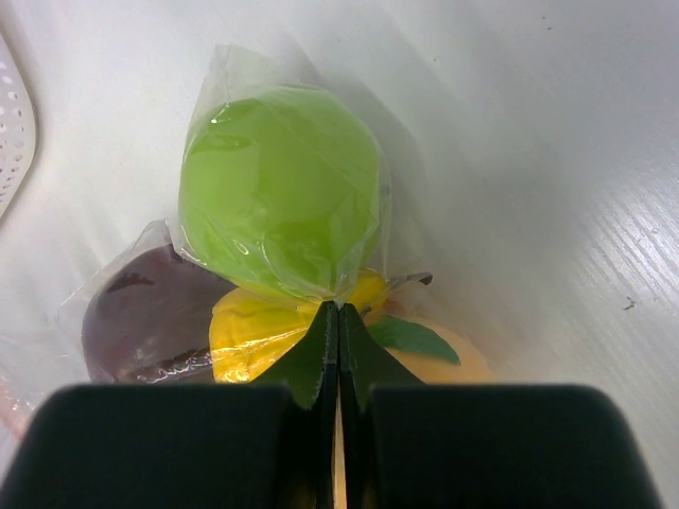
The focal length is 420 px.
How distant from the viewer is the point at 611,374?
0.159 m

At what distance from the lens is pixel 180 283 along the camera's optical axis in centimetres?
20.4

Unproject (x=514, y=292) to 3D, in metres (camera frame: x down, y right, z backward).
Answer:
(0.014, 0.070, -0.170)

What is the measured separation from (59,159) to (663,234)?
0.372 m

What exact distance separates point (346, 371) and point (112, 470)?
5.9cm

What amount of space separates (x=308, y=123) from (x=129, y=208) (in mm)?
186

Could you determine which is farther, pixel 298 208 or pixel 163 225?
pixel 163 225

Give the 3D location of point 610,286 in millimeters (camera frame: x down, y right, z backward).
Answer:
(10, 99, -153)

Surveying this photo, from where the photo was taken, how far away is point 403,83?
0.573 feet

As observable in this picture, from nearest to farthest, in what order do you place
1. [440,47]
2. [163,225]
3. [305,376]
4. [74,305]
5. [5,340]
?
[305,376] → [440,47] → [163,225] → [74,305] → [5,340]

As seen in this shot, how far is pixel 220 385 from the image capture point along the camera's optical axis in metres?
0.035

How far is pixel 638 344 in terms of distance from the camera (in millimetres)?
153

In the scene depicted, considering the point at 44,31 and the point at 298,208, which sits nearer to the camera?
the point at 298,208

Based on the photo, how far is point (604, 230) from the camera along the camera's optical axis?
0.494 feet

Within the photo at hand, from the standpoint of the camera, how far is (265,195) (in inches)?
5.55

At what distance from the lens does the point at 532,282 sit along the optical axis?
166 mm

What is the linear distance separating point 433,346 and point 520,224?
60 millimetres

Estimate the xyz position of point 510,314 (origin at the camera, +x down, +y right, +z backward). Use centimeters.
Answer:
(2.3, 7.0, -17.3)

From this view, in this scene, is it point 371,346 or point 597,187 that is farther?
point 597,187

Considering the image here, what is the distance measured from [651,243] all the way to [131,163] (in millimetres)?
284

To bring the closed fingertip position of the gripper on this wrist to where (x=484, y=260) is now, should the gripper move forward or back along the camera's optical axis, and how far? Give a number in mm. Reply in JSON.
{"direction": "forward", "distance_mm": 24}

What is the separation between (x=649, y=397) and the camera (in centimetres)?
15.4

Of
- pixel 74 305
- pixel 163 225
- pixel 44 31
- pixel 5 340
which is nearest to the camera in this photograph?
pixel 163 225

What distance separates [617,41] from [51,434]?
0.178 m

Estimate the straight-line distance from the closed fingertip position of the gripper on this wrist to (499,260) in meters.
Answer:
0.072

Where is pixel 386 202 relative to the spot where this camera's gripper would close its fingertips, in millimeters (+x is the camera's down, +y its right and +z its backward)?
(-45, 21, -35)

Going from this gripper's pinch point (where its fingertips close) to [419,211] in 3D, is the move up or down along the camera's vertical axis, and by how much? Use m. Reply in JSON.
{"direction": "up", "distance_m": 0.040}
